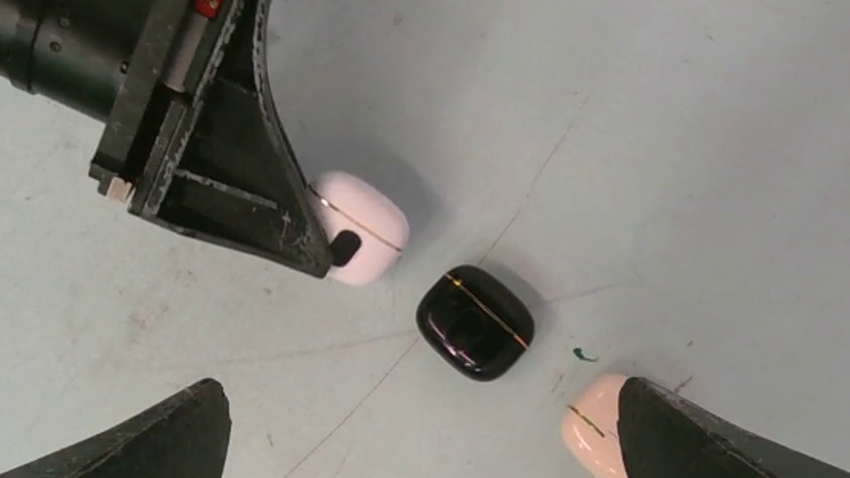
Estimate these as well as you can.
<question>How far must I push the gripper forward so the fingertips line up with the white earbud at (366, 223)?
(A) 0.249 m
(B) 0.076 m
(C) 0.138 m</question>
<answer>(C)</answer>
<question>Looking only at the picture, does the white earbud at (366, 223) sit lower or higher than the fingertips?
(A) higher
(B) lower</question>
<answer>(A)</answer>
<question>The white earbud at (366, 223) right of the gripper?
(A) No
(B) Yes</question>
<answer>(A)</answer>
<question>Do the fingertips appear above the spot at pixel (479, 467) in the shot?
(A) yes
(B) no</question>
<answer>(A)</answer>
